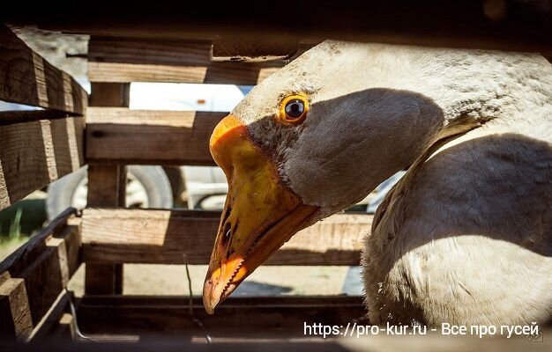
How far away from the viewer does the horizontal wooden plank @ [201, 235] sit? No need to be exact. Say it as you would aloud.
one hundred thirty centimetres
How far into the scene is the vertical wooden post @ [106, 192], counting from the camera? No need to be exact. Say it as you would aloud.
one hundred thirty-four centimetres
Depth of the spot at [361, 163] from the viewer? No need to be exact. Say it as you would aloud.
ninety-six centimetres
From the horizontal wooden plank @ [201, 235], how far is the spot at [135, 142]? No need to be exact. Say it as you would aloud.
eighteen centimetres
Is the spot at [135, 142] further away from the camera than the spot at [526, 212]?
yes
